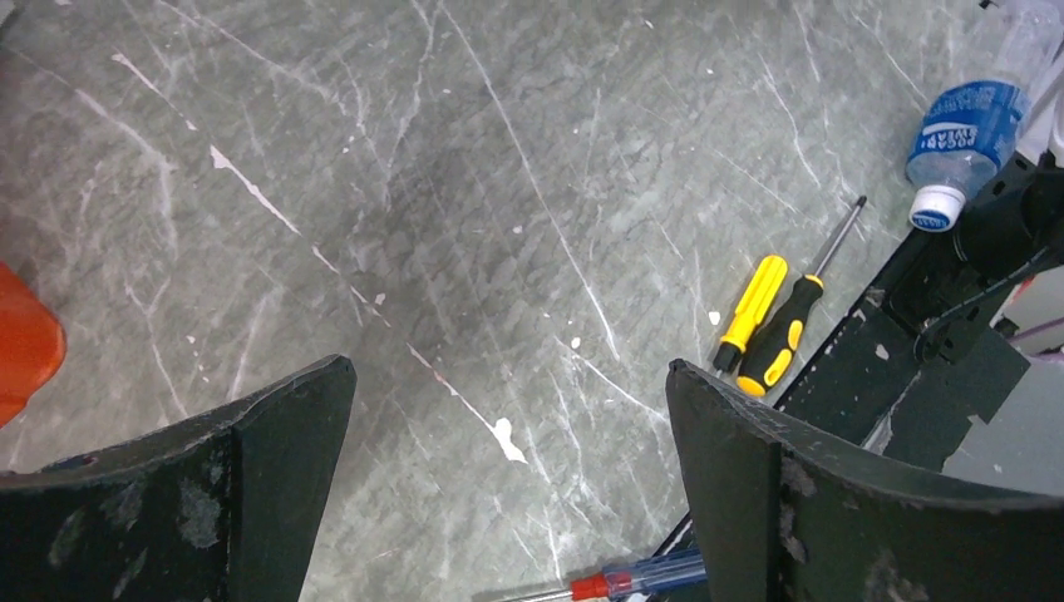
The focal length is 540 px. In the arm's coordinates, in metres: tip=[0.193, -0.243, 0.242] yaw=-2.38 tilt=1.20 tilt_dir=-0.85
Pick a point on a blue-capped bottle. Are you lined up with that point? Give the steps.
Blue-capped bottle: at (973, 119)
Going straight down, the gripper lands at: (486, 434)
Error right in the image ≈ 0.355 m
Error up in the image ≈ 0.230 m
Image right, in the arm's axes = (cos(yaw), sin(yaw)) = (cos(-2.38), sin(-2.38)) = (-0.724, -0.690)
Image up, in the arm's axes = (-sin(yaw), cos(yaw)) = (0.690, -0.724)
Move = error right * image right + error up * image up = 0.355 * (-0.724, -0.690) + 0.230 * (0.690, -0.724) = (-0.098, -0.411) m
New position = tip + move = (0.193, -0.243) + (-0.098, -0.411) = (0.095, -0.654) m
Distance to move = sqrt((-0.098)^2 + (-0.411)^2) = 0.423 m
Lined up (within 0.02 m)? 0.423 >= 0.02, so no
